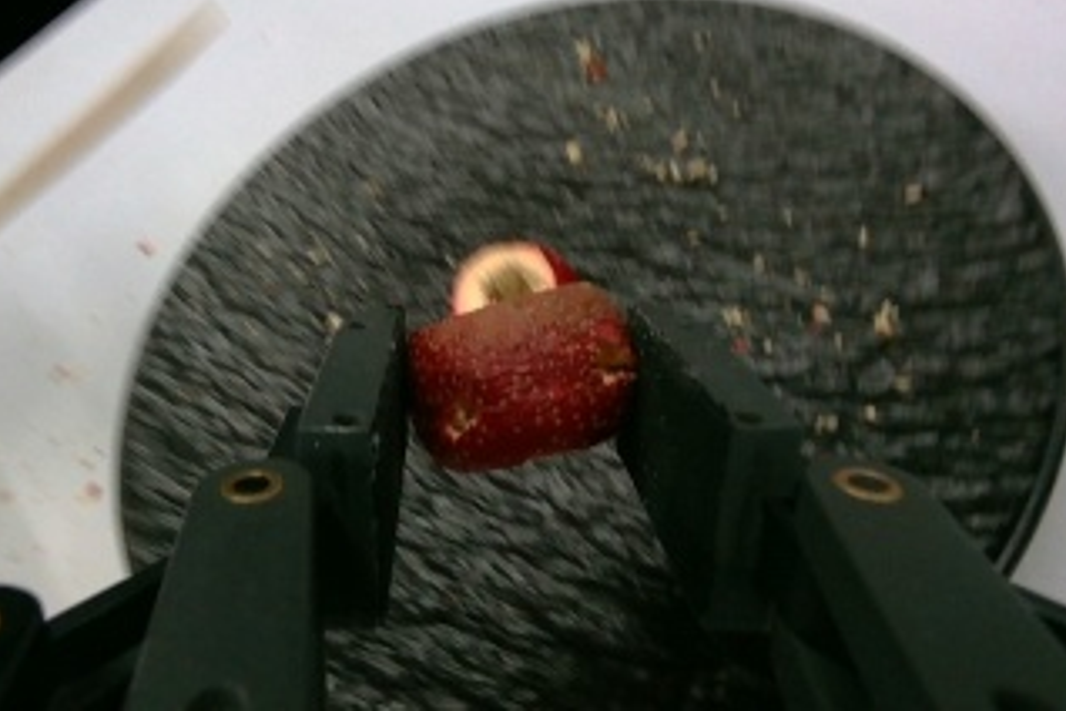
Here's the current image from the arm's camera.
If the black plate seen at (792,182) were picked up and set down at the thin wooden skewer seen at (175,48), which way would it have moved across the image: left or right? Left.
How do I get the thin wooden skewer seen at (175,48) to the location of the fruit seen at (524,363)? Answer in camera directions: left/right, up/down, forward/back. Right 14.9 cm, down 13.6 cm, back 27.0 cm.
Is the fruit seen at (524,363) too wide to fit in a gripper that opens to 4 cm? True or false? False.
Toward the fruit seen at (524,363): does the black plate seen at (792,182) go closer to the camera or farther from the camera? Closer.
In this photo, which way must the black plate seen at (792,182) travel vertically to reach the fruit seen at (524,363): up or down? Down.
